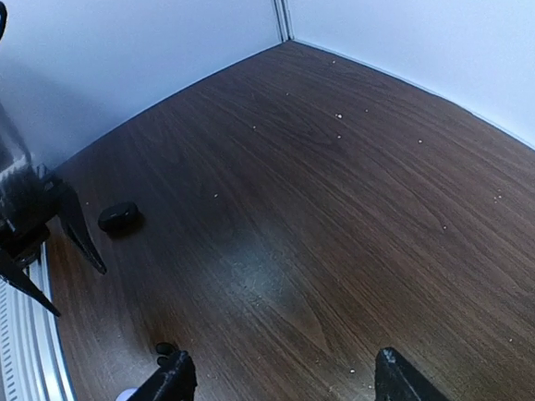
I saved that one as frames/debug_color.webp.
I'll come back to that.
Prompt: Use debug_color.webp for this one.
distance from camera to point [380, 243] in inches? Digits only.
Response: 12.9

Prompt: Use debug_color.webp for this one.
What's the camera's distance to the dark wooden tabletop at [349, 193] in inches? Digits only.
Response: 15.0

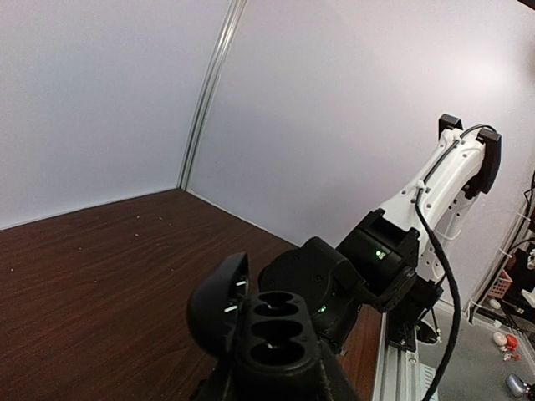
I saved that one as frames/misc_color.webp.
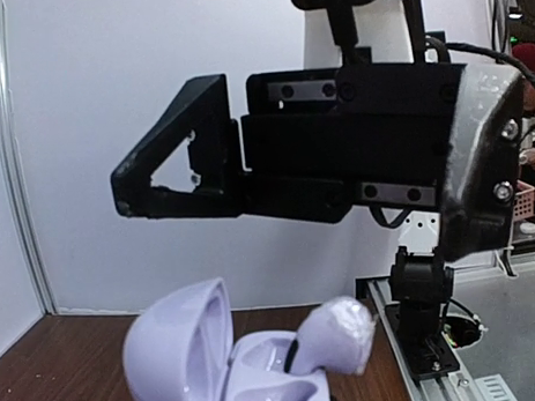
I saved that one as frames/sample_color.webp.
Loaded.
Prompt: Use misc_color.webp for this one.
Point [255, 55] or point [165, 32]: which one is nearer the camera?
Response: point [165, 32]

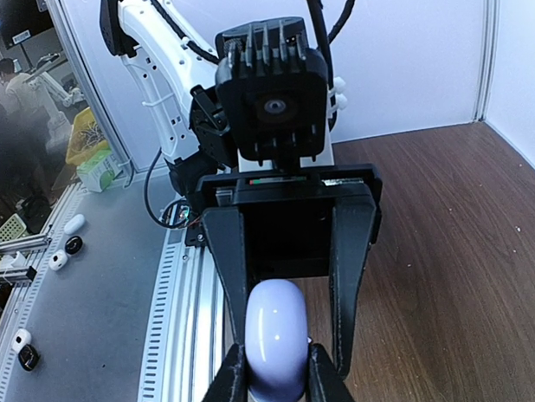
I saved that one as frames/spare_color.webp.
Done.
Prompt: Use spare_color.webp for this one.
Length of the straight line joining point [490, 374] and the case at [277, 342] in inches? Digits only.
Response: 14.7

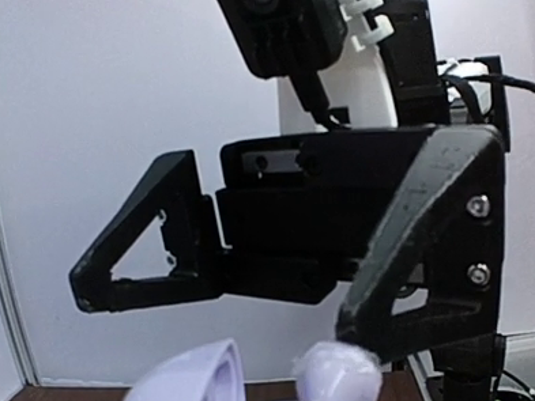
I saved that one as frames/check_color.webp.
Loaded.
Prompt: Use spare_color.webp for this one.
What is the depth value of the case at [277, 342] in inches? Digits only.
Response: 3.2

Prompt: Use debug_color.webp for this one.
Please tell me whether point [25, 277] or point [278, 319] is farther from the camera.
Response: point [278, 319]

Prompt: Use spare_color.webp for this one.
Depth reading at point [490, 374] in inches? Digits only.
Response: 9.9

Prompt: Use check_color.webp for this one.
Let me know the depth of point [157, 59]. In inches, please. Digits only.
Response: 28.0

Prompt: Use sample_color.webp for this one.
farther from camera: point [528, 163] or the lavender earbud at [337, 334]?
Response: point [528, 163]

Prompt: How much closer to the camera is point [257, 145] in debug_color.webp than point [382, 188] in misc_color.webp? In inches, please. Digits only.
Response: 9.5

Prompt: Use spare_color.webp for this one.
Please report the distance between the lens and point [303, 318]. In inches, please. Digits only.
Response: 3.6

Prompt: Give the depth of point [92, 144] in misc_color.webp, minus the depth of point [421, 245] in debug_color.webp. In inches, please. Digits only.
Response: 9.6

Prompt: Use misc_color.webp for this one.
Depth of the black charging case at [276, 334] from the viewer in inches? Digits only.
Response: 3.1

